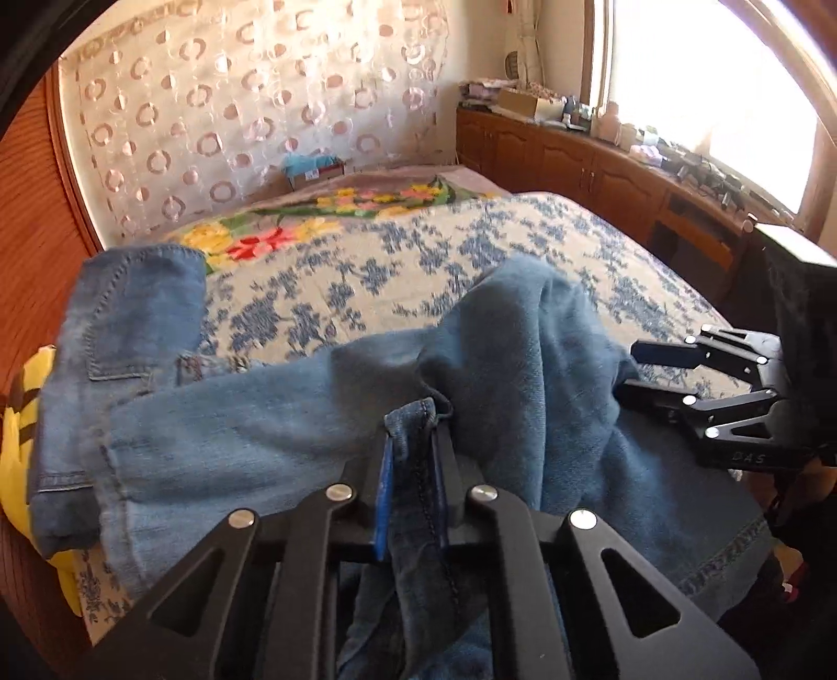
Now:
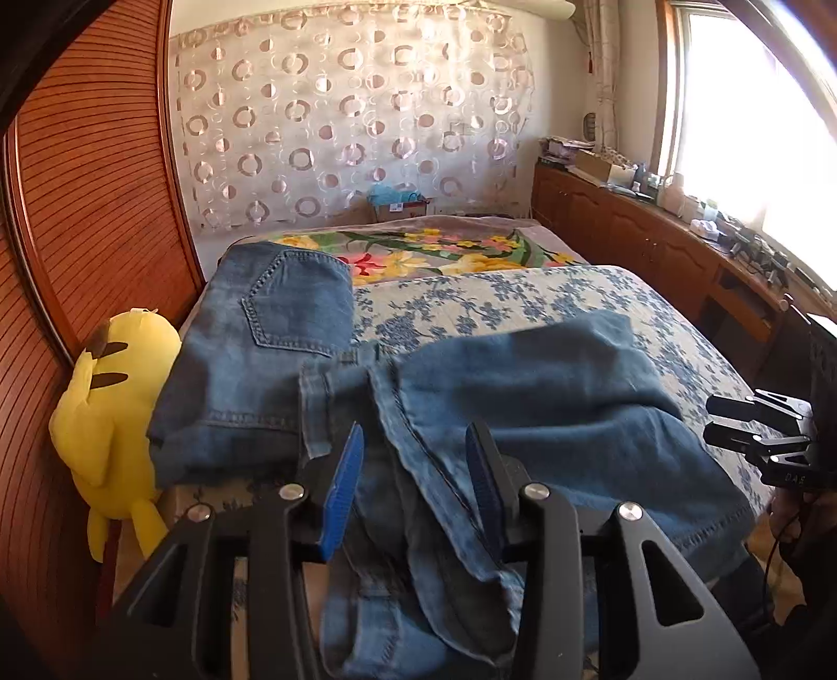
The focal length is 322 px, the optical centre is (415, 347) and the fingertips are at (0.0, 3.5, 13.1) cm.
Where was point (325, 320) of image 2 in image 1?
[157, 331]
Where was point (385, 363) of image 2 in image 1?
[186, 386]
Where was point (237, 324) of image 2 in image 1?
[76, 358]
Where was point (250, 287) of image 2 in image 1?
[95, 308]
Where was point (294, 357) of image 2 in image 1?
[123, 387]
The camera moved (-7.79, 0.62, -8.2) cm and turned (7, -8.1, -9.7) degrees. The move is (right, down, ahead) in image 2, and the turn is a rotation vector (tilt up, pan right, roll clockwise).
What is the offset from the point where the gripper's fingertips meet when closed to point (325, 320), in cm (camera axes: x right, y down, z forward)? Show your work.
In image 1: (157, 331)
Lens distortion: too large to triangulate
Estimated depth ≈ 29.2 cm
Right of the camera ≈ -8.4 cm
Down from the camera ≈ -2.5 cm
Offset = (right, down, depth) - fingertips = (-8.4, -2.5, 29.2) - (0.0, 3.5, 13.1) = (-8.4, -6.0, 16.1) cm
Between the fingers? no
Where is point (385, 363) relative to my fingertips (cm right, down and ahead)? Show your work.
In image 1: (186, 386)
Lens distortion: too large to triangulate
Estimated depth ≈ 21.0 cm
Right of the camera = (x - centre x) × depth / focal length = (385 - 415) × 21.0 / 322 = -2.0 cm
Down from the camera = (y - centre y) × depth / focal length = (363 - 347) × 21.0 / 322 = 1.0 cm
Offset = (right, down, depth) - fingertips = (-2.0, 1.0, 21.0) - (0.0, 3.5, 13.1) = (-2.0, -2.5, 7.9) cm
Between the fingers? no
